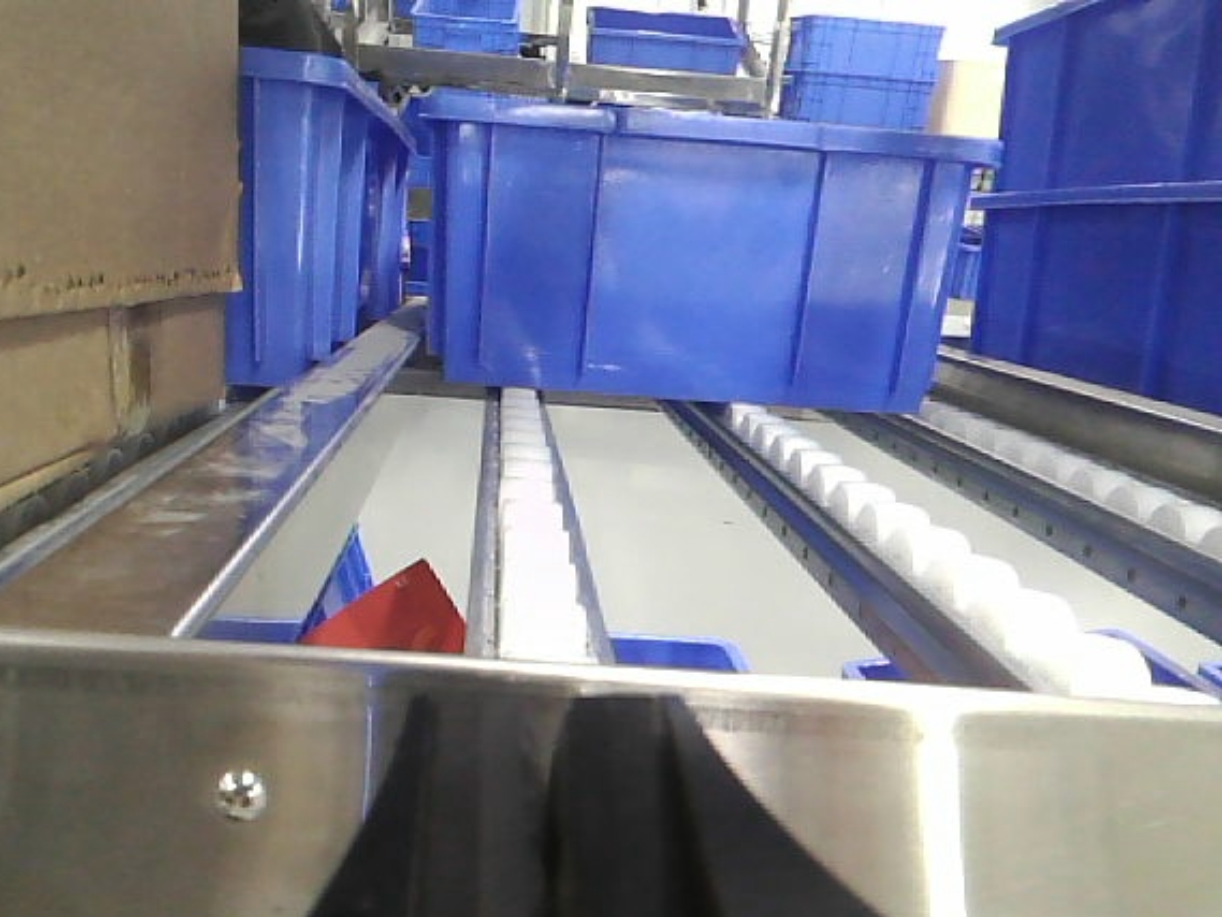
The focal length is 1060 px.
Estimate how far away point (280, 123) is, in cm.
53.9
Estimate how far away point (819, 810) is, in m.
0.175
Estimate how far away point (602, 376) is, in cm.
70.1
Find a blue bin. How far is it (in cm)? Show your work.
Position in the image: (694, 256)
Endpoints: (436, 234), (946, 278)
Apparent size = sqrt((946 - 436)^2 + (278 - 234)^2) = 512 px
Actual size: about 32.8 cm
Depth = focal length * actual size / apparent size = 1060 * 32.8 / 512 = 67.9 cm
